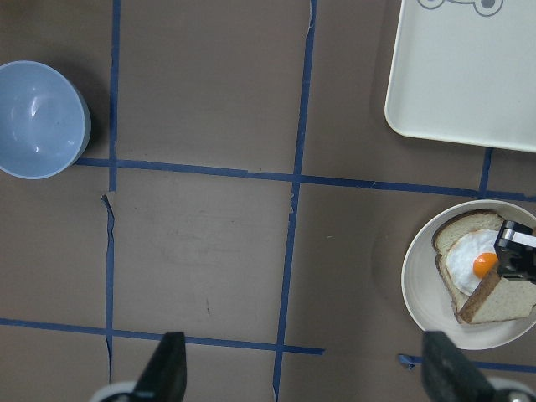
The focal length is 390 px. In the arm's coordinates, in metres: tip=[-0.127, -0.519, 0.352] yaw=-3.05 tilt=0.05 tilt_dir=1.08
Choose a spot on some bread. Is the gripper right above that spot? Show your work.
Bread: pixel (499, 299)
Going straight down, the gripper lands at: (287, 206)
Error right in the picture ≈ 0.261 m
Error up in the picture ≈ -0.110 m
Picture right, in the arm's axes = (cos(yaw), sin(yaw)) = (cos(-3.05), sin(-3.05)) = (-0.996, -0.091)
Picture up, in the arm's axes = (-sin(yaw), cos(yaw)) = (0.091, -0.996)
Move = error right × picture right + error up × picture up = 0.261 × (-0.996, -0.091) + (-0.110) × (0.091, -0.996) = (-0.270, 0.086) m
Goal = tip + move = (-0.127, -0.519) + (-0.270, 0.086) = (-0.397, -0.433) m
Distance to move = √((-0.270)² + 0.086²) = 0.283 m
Lined up (within 0.02 m)? 0.283 ≥ 0.02, so no
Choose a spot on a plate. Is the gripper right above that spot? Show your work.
Plate: pixel (427, 297)
Going straight down, the gripper lands at: (287, 206)
Error right in the picture ≈ 0.188 m
Error up in the picture ≈ -0.125 m
Picture right, in the arm's axes = (cos(yaw), sin(yaw)) = (cos(-3.05), sin(-3.05)) = (-0.996, -0.091)
Picture up, in the arm's axes = (-sin(yaw), cos(yaw)) = (0.091, -0.996)
Move = error right × picture right + error up × picture up = 0.188 × (-0.996, -0.091) + (-0.125) × (0.091, -0.996) = (-0.199, 0.107) m
Goal = tip + move = (-0.127, -0.519) + (-0.199, 0.107) = (-0.326, -0.412) m
Distance to move = √((-0.199)² + 0.107²) = 0.226 m
Lined up (within 0.02 m)? 0.226 ≥ 0.02, so no
